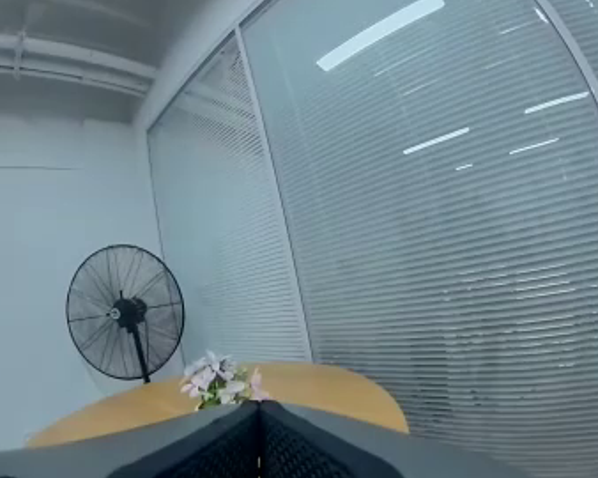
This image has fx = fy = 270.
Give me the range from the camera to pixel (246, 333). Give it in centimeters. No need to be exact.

Roughly 122 centimeters.

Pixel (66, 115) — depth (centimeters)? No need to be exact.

Roughly 152 centimeters.

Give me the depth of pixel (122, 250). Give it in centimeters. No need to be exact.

Roughly 134 centimeters.

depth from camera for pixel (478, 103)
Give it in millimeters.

Roughly 680 millimeters.

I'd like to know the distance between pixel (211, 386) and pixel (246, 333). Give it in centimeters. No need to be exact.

Roughly 79 centimeters.

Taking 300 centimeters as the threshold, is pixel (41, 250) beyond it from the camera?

No.

